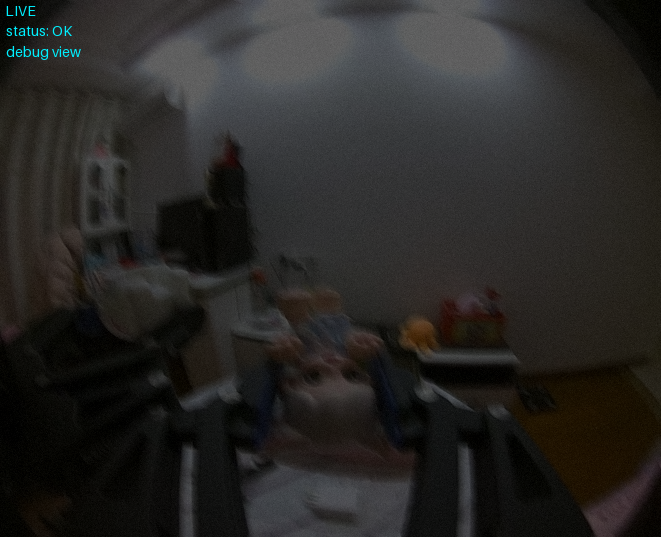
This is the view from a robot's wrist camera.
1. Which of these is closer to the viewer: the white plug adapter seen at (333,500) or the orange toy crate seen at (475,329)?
white plug adapter
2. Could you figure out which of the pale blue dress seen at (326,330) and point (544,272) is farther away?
point (544,272)
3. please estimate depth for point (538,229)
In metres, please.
1.054
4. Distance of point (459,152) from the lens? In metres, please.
1.095
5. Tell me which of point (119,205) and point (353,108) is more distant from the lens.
point (119,205)
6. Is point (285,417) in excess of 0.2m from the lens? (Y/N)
N.
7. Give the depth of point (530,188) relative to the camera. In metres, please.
1.016
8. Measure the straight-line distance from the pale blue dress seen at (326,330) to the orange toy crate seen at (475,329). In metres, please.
1.252
